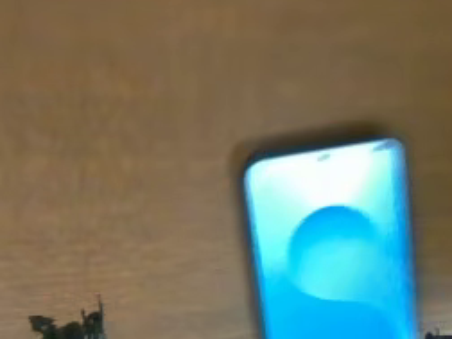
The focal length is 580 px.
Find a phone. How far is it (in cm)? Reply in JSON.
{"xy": [327, 192], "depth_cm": 26.3}
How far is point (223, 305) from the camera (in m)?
0.268
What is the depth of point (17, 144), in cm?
23.8
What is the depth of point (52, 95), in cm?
23.9
